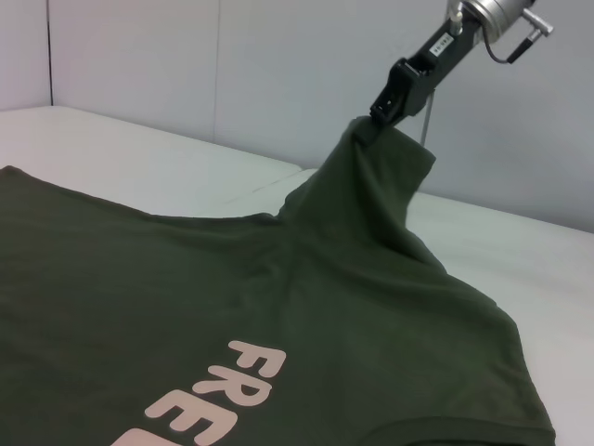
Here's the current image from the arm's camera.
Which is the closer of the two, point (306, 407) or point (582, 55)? Point (306, 407).
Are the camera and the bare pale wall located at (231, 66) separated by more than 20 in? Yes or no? Yes.
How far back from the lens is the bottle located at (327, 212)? No bottle in view.
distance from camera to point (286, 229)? 24.2 in.
